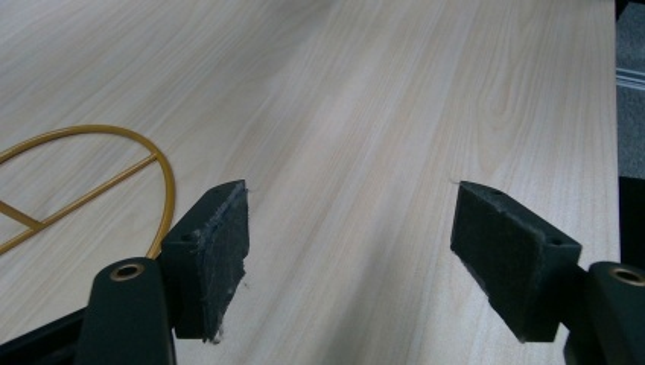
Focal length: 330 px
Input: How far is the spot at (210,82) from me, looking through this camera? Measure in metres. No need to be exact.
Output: 0.26 m, roughly.
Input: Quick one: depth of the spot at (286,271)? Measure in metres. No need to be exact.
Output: Approximately 0.18 m.
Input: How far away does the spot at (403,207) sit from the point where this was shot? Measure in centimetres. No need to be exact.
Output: Estimated at 19 cm.
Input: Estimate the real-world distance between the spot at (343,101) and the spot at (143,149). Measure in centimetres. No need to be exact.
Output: Just about 14 cm.
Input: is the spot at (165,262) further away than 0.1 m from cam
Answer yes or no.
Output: No.
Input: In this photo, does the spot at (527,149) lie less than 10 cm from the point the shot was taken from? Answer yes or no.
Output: No.
